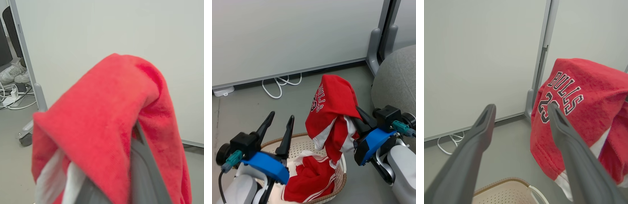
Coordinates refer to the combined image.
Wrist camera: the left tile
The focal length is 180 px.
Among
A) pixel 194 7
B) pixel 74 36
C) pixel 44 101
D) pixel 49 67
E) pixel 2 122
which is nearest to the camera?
pixel 194 7

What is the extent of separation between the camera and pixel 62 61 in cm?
76.5

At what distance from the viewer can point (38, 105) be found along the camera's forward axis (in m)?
0.940

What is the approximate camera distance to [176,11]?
0.495m

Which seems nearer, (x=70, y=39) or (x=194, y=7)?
(x=194, y=7)

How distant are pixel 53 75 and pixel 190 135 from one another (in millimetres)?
646

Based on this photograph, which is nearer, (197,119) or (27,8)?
(197,119)

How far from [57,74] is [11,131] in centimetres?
42.8

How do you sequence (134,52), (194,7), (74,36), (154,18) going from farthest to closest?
(74,36), (134,52), (154,18), (194,7)

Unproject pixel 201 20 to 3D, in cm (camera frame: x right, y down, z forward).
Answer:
(28.6, -23.7, 47.7)

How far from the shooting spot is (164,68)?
588 mm

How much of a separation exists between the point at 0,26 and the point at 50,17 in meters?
1.488

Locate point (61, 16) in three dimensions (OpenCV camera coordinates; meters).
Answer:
(-0.143, -0.308, 0.667)

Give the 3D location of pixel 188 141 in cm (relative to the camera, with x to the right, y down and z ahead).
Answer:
(35.7, 16.2, 68.4)

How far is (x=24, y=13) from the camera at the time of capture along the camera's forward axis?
730 millimetres

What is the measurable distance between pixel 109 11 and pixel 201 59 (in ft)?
1.101

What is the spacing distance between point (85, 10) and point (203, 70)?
444 mm

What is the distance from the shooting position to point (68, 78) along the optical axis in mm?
794

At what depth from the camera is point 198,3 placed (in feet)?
1.518

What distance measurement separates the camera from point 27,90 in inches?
54.21

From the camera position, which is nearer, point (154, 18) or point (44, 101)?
point (154, 18)

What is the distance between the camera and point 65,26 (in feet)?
2.226

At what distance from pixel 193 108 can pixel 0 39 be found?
6.451 feet
